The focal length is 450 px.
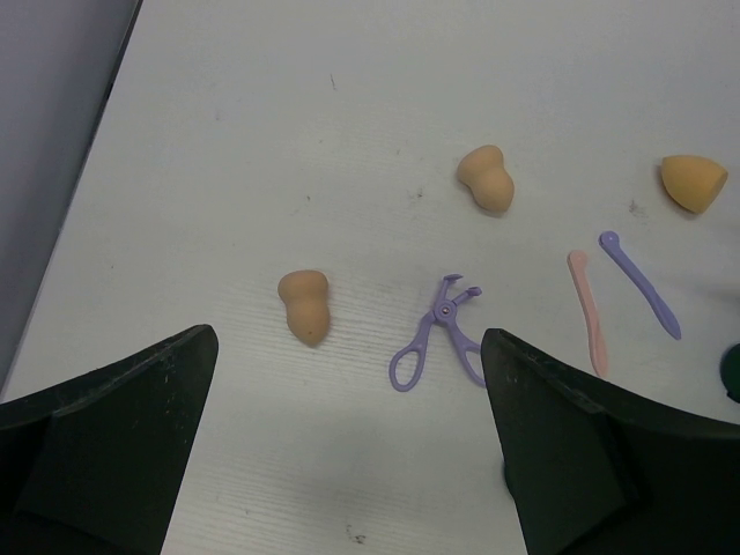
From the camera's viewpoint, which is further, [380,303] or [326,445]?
[380,303]

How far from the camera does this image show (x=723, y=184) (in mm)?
371

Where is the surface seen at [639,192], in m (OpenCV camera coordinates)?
(0.245, -0.083, 0.397)

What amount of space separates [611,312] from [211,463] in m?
0.339

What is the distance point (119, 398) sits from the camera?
0.091m

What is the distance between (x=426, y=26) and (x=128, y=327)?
38.1 cm

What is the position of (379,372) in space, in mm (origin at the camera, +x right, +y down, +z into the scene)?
(12, 68, 354)

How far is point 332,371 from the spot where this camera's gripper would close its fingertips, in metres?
0.210

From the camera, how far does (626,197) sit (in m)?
0.396

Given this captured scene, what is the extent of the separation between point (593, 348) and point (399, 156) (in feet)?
0.748

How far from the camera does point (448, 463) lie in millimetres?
340

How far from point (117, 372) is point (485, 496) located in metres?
0.310

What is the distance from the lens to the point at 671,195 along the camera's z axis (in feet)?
1.272

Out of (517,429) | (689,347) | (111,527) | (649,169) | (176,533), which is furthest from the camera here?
(649,169)

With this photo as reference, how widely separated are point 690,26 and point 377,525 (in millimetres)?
544

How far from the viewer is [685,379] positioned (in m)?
0.361

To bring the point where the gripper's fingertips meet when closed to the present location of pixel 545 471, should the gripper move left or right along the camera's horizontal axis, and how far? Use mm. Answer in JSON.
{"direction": "right", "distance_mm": 45}

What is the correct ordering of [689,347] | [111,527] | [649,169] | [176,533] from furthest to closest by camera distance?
[649,169], [689,347], [176,533], [111,527]

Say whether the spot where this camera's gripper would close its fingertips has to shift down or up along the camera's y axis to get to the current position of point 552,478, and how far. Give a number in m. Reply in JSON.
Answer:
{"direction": "down", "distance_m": 0.024}

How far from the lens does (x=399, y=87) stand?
0.412m

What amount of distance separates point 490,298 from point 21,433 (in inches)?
13.45

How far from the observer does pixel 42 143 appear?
0.385m

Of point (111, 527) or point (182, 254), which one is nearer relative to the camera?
point (111, 527)

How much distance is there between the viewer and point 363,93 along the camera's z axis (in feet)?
1.345

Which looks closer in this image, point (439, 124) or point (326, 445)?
point (326, 445)

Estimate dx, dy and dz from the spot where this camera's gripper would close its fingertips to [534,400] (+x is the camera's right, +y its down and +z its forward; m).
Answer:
(0.045, 0.010, -0.045)

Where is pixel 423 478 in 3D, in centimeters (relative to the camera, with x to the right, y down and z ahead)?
(4.5, 14.4, 33.7)
